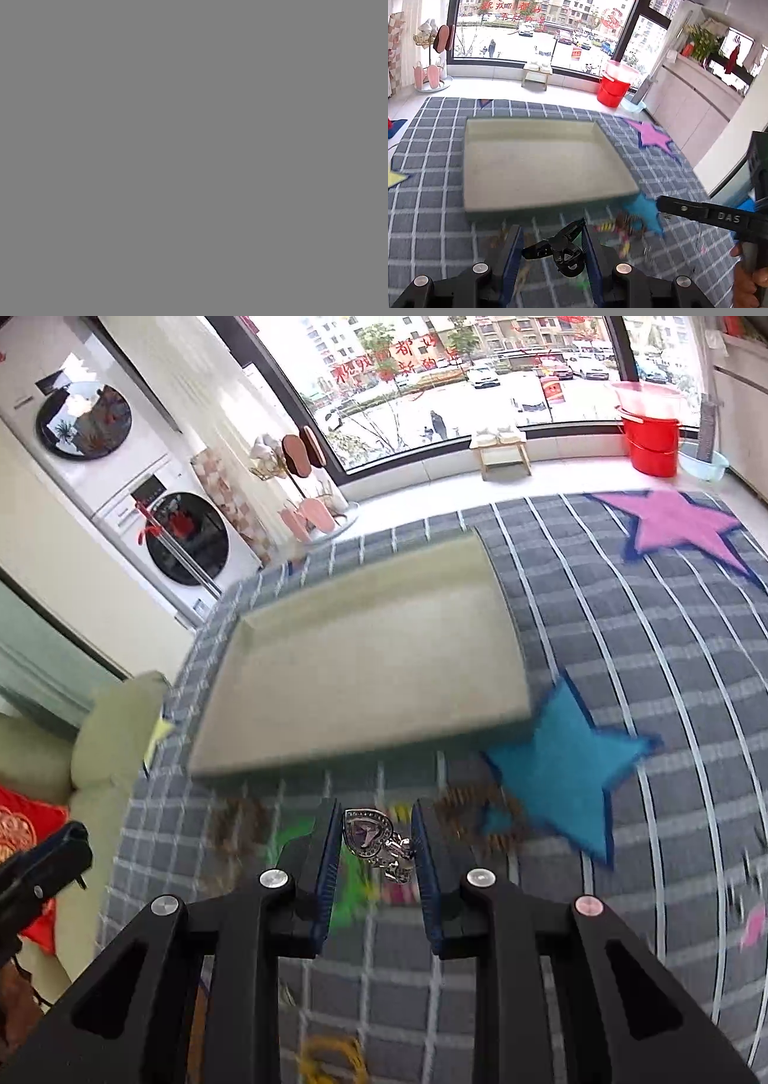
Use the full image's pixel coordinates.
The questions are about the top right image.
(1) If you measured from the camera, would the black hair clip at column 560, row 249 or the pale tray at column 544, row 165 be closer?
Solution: the black hair clip
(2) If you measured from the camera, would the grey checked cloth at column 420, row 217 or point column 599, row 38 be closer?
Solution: the grey checked cloth at column 420, row 217
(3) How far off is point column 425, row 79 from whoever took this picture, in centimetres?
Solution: ~130.5 centimetres
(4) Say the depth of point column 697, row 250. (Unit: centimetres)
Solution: ~32.7 centimetres
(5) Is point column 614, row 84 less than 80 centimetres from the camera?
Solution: nope
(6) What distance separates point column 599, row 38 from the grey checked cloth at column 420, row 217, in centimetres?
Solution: ~221.1 centimetres
